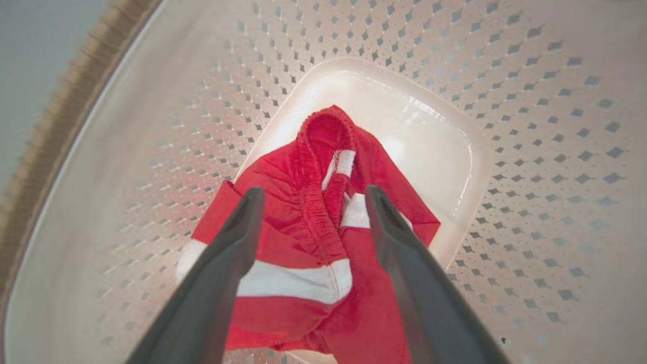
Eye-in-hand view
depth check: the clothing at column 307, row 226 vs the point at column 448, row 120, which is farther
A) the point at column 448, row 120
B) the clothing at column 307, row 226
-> A
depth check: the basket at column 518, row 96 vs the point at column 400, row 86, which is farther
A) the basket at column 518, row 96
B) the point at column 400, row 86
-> B
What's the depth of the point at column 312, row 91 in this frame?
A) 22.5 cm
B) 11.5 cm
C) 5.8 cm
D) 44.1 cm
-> A
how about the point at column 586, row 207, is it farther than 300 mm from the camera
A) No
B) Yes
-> A
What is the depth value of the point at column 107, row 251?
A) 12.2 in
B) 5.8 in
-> B
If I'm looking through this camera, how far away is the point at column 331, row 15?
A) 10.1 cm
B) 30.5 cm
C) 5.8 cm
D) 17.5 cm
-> D
